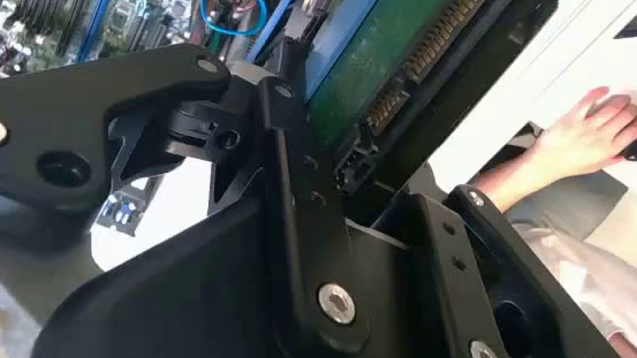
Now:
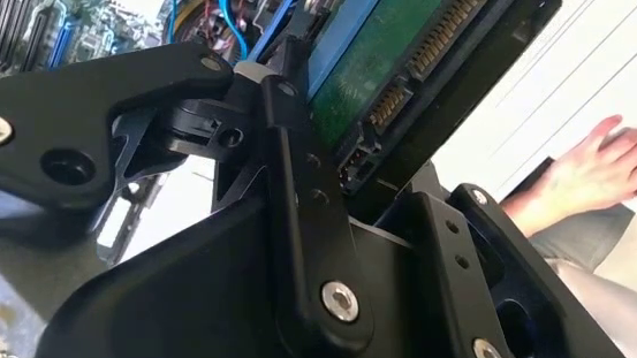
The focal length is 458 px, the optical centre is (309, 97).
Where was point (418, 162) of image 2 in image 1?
on the gripper
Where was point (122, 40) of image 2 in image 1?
[152, 7]
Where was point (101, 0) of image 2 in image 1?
out of view
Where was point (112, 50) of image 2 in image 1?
[144, 15]
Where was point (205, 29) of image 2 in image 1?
out of view
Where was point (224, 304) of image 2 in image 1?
on the gripper
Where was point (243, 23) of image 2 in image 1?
out of view
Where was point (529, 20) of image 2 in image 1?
on the gripper
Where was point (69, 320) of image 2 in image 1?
on the gripper
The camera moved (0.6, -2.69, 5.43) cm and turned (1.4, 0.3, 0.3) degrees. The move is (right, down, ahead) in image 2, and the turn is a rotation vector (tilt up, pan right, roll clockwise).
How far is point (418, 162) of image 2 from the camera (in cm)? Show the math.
Same point in image 1: it moves with the camera, so can't triangulate
Depth by eye ≈ 10.8 cm
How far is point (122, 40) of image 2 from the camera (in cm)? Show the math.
Same point in image 1: (152, 7)
Lens distortion: small
With the camera's turn undone = (152, 7) rotated by (-1.4, -0.3, -0.3) degrees = (150, 19)
Disparity in x = 150 - 122 = 28 px
Pixels from centre = 150 - 309 = -159 px
Depth = (focal length · move right - pixels from centre · move ahead) / disparity = (458 · 0.6 - (-159) · 5.43) / 28 = (274.8 - (-863.37)) / 28 = 1138.17 / 28 = 40.6 cm
